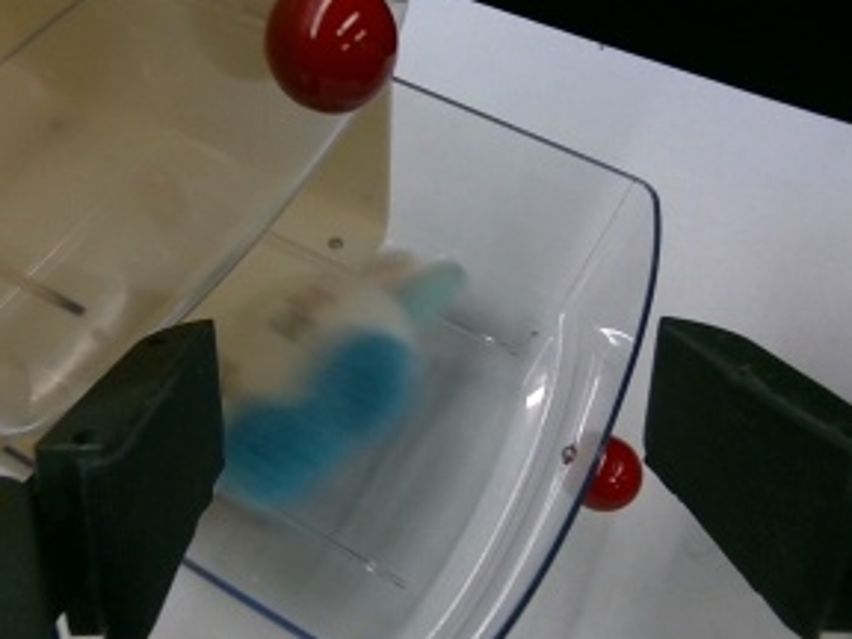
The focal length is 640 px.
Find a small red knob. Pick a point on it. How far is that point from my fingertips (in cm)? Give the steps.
Where the fingertips would meet: pixel (439, 356), depth ≈ 11.4 cm
Small red knob: pixel (613, 474), depth ≈ 14.1 cm
Forward = object depth - fingertip depth = 14.1 - 11.4 = 2.7 cm
Right of the fingertips ≈ 4.1 cm
Down from the fingertips ≈ 2.8 cm
Straight-line distance = √(forward² + right² + down²) = √(2.7² + 4.1² + 2.8²) = 5.7 cm
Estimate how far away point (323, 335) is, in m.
0.220
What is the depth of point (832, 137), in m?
0.265
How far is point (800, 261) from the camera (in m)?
0.235
